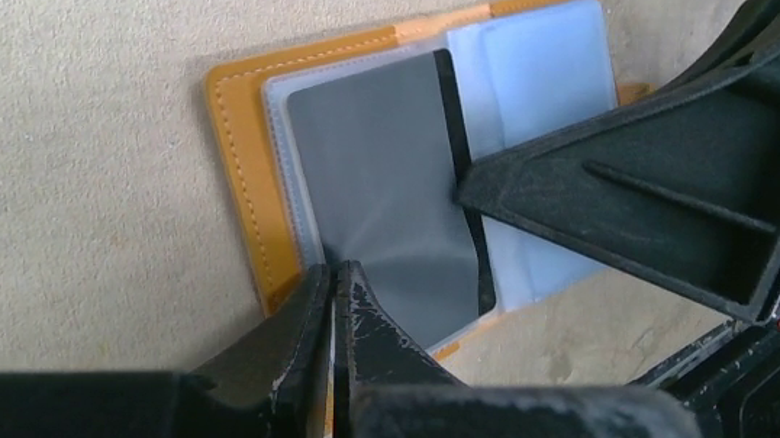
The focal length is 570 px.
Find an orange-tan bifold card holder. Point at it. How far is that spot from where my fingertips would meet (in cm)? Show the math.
Where the fingertips would meet: at (335, 275), depth ≈ 14.8 cm
Orange-tan bifold card holder: at (351, 132), depth ≈ 15.3 cm
Ahead = object depth - fingertip depth = 15.3 - 14.8 = 0.5 cm
Right of the fingertips ≈ 0.4 cm
Down from the fingertips ≈ -3.8 cm
Straight-line distance = √(ahead² + right² + down²) = √(0.5² + 0.4² + (-3.8)²) = 3.9 cm
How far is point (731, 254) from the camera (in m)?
0.147
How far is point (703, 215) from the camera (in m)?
0.149
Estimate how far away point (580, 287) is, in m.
0.222
